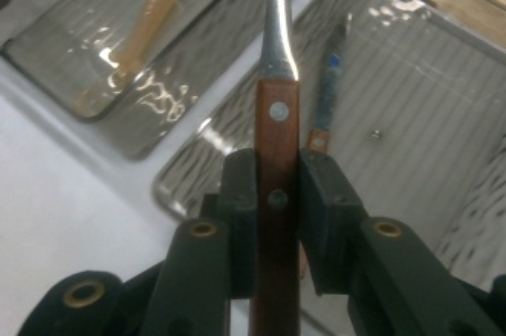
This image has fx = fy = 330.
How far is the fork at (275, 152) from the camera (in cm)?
8.9
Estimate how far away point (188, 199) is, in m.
0.152
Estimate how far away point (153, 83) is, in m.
0.180
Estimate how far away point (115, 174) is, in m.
0.229
